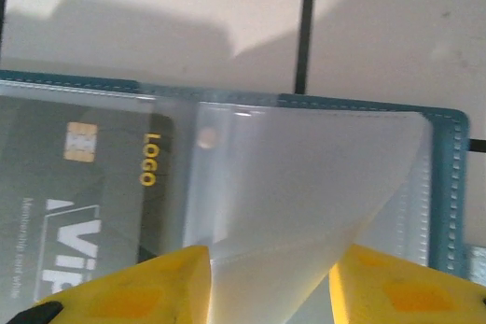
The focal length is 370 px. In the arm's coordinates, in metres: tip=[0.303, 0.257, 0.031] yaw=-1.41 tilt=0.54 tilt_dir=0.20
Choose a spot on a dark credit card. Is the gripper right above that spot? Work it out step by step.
Dark credit card: at (73, 176)
Going straight down, the gripper lands at: (269, 250)
Offset right in the image: about -0.057 m
Offset up in the image: about 0.022 m
Image right, in the arm's axes = (cos(yaw), sin(yaw)) = (cos(-1.41), sin(-1.41)) = (0.160, -0.987)
Image up, in the arm's axes = (-sin(yaw), cos(yaw)) = (0.987, 0.160)
Move = offset right * image right + offset up * image up = -0.057 * (0.160, -0.987) + 0.022 * (0.987, 0.160) = (0.013, 0.060) m
Goal = tip + move = (0.303, 0.257) + (0.013, 0.060) = (0.316, 0.317) m
Distance to move = sqrt(0.013^2 + 0.060^2) = 0.061 m
Lined up (within 0.02 m)? 0.061 >= 0.02, so no
